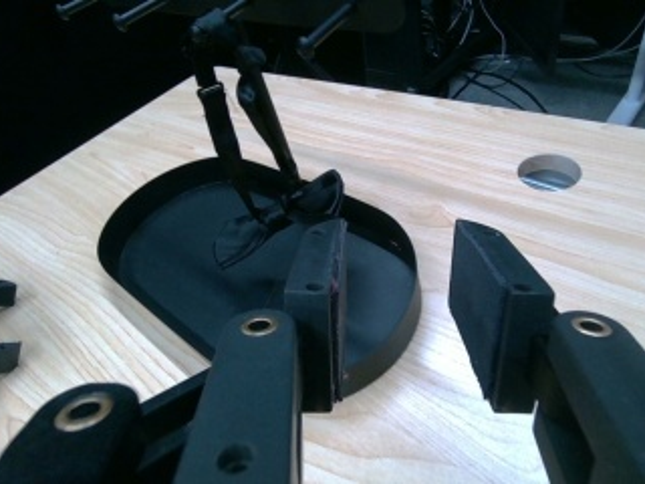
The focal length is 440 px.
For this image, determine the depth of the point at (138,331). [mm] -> 342 mm.
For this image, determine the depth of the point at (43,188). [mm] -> 542 mm.
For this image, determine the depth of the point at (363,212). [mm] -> 334 mm.
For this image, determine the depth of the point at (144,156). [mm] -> 539 mm.
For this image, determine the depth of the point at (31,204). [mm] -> 523 mm.
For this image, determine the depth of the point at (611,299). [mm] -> 256 mm.
